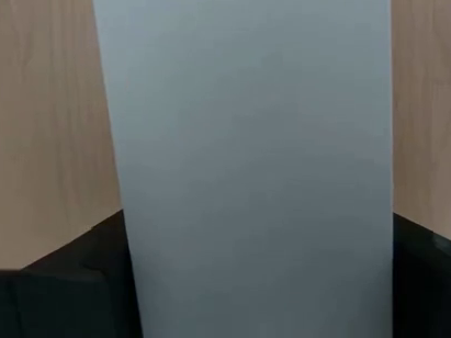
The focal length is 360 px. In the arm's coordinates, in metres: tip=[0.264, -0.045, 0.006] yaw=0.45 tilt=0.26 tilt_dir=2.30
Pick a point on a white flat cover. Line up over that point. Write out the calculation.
White flat cover: pixel (246, 86)
Where the gripper would land: (251, 203)
Gap right in the image ≈ -0.003 m
Gap up in the image ≈ 0.034 m
Image right, in the arm's axes = (cos(yaw), sin(yaw)) = (cos(0.45), sin(0.45)) = (0.900, 0.435)
Image up, in the arm's axes = (-sin(yaw), cos(yaw)) = (-0.435, 0.900)
Move = gap right * image right + gap up * image up = -0.003 * (0.900, 0.435) + 0.034 * (-0.435, 0.900) = (-0.017, 0.029) m
New position = tip + move = (0.264, -0.045) + (-0.017, 0.029) = (0.247, -0.016) m
Distance to move = sqrt((-0.017)^2 + 0.029^2) = 0.034 m
Lined up before the move (within 0.02 m)? 0.034 >= 0.02, so no
